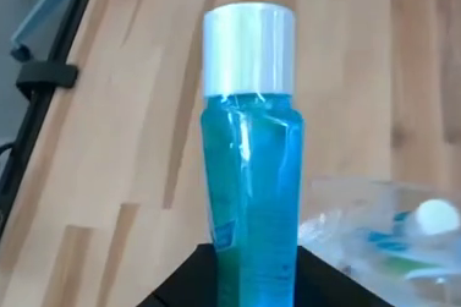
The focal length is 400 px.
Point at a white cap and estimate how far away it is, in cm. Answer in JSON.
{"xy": [247, 27], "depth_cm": 9.1}
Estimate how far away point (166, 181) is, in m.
0.34
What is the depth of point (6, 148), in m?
0.35
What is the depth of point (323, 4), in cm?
40.1
